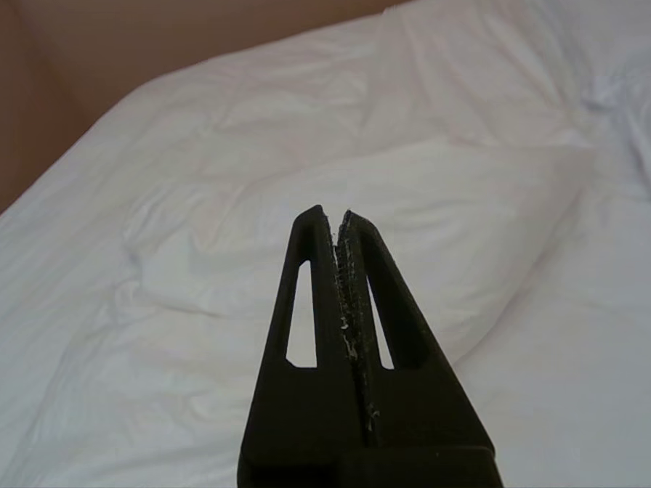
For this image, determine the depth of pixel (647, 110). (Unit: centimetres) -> 79.1 cm
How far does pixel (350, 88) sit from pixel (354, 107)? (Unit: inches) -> 4.8 in
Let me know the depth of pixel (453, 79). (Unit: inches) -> 43.7 in
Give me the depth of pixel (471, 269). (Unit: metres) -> 0.571 m
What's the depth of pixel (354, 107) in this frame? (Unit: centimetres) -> 120.4 cm
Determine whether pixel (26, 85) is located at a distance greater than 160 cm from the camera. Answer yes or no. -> Yes
